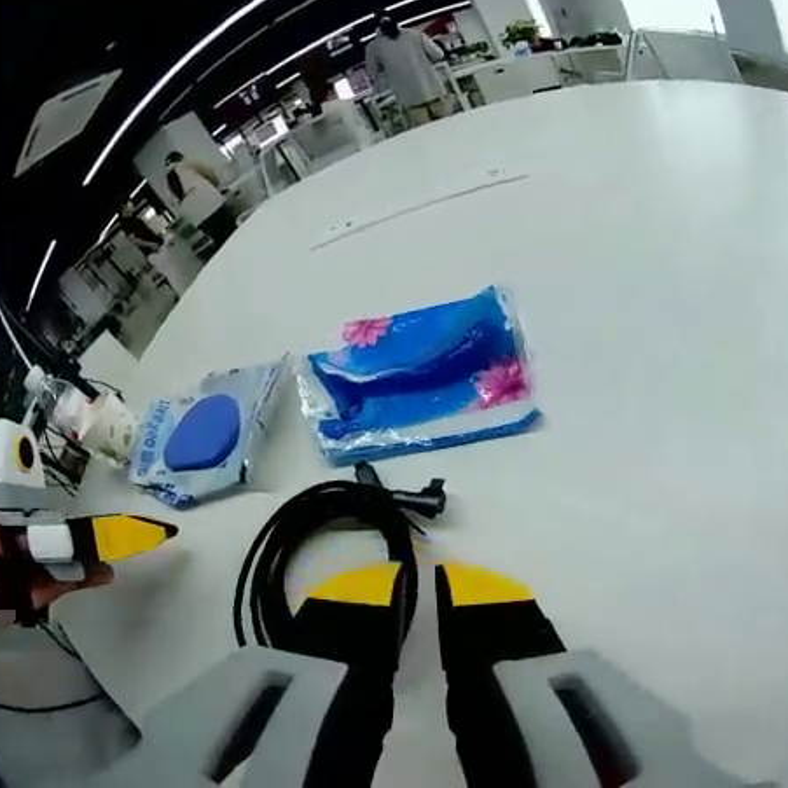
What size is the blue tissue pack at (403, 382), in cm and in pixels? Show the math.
True size ≈ 13.5 cm
Edges: (301, 405), (526, 355)
Size in the image = √((526 - 301)² + (405 - 355)²) = 230 px
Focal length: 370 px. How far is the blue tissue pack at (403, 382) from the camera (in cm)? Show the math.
Distance = focal length · true size / size in the image = 370 · 13.5 / 230 = 21.7 cm
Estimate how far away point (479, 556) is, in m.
0.146
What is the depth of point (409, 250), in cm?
33.8
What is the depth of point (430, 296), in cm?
27.6
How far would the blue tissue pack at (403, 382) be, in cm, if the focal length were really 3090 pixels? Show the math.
Distance = focal length · true size / size in the image = 3090 · 13.5 / 230 = 181.4 cm
